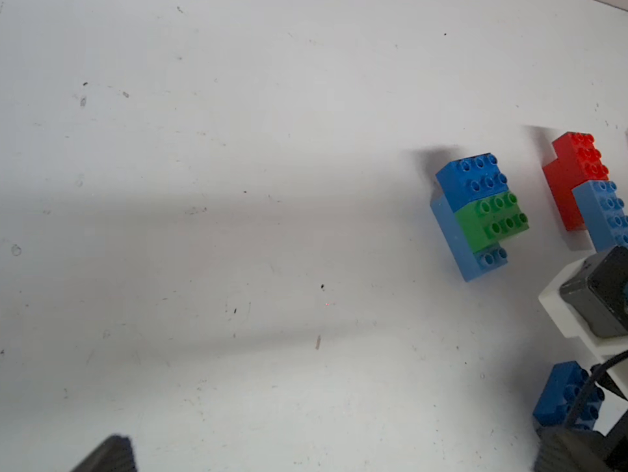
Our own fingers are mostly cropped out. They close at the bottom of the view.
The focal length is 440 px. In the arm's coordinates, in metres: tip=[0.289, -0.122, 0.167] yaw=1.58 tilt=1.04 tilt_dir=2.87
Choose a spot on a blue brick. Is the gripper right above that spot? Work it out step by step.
Blue brick: at (609, 224)
Spot straight below the gripper: (200, 460)
Error right in the picture ≈ 0.318 m
Error up in the picture ≈ 0.166 m
Picture right, in the arm's axes = (cos(yaw), sin(yaw)) = (cos(1.58), sin(1.58)) = (-0.009, 1.000)
Picture up, in the arm's axes = (-sin(yaw), cos(yaw)) = (-1.000, -0.009)
Move = error right × picture right + error up × picture up = 0.318 × (-0.009, 1.000) + 0.166 × (-1.000, -0.009) = (-0.169, 0.317) m
Goal = tip + move = (0.289, -0.122) + (-0.169, 0.317) = (0.120, 0.195) m
Length of the move = √((-0.169)² + 0.317²) = 0.359 m
Lined up (within 0.02 m)? 0.359 ≥ 0.02, so no
